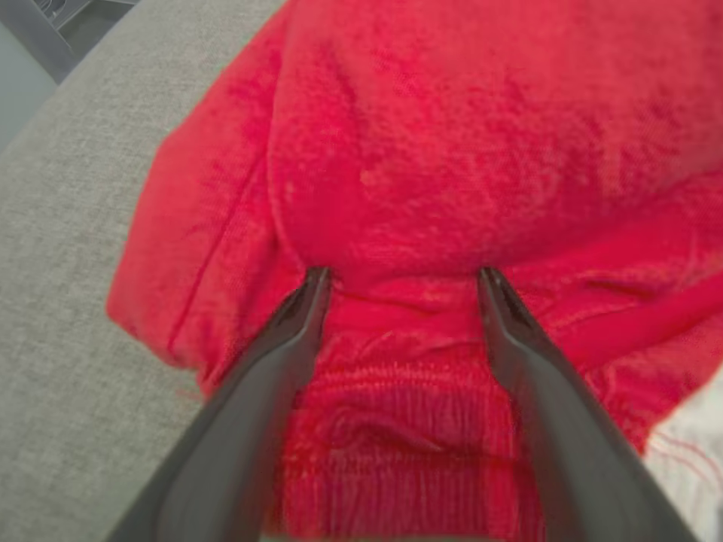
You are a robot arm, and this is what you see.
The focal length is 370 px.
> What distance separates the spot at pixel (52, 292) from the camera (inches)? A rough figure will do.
5 inches
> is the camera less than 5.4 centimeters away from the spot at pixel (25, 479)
no
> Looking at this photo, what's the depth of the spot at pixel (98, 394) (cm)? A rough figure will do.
10 centimeters
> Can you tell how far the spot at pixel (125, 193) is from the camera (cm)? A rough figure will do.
13 centimeters
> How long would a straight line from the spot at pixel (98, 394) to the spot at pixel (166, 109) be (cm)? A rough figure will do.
10 centimeters
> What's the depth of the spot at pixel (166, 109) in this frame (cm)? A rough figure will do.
14 centimeters
